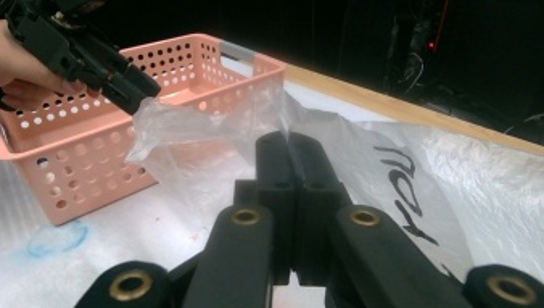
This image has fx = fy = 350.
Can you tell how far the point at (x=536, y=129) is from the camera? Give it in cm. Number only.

156.3

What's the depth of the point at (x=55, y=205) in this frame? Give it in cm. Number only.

29.4

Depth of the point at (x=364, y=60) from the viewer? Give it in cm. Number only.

171.5

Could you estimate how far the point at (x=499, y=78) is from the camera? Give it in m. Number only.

1.687

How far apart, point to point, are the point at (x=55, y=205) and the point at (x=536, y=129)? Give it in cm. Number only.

185.1

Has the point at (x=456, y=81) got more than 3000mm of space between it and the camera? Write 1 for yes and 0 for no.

0

